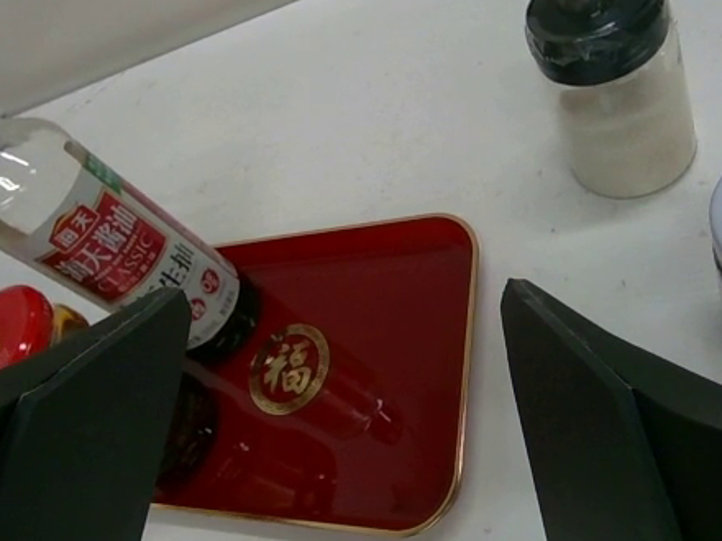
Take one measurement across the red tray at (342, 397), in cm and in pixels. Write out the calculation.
Real span ~ 16.5 cm
Opposite edges: (303, 523), (336, 230)
Span in pixels = sqrt((336 - 303)**2 + (523 - 230)**2) = 295 px
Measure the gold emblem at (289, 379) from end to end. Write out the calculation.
Real span ~ 5.3 cm
Opposite edges: (289, 325), (289, 412)
Span in pixels = 412 - 325 = 87 px
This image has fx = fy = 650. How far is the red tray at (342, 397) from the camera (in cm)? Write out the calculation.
Distance from the camera = focal length * real span / span in pixels = 650 * 16.5 / 295 = 36.4 cm
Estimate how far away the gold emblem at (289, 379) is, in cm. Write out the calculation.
Distance from the camera = focal length * real span / span in pixels = 650 * 5.3 / 87 = 39.6 cm
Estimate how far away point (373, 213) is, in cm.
41.6
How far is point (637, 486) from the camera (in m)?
0.076
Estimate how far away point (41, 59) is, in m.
0.775
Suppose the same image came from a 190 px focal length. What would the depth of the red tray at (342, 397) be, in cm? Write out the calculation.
Distance from the camera = focal length * real span / span in pixels = 190 * 16.5 / 295 = 10.6 cm
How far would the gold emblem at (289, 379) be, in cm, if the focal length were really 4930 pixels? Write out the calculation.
Distance from the camera = focal length * real span / span in pixels = 4930 * 5.3 / 87 = 300.3 cm
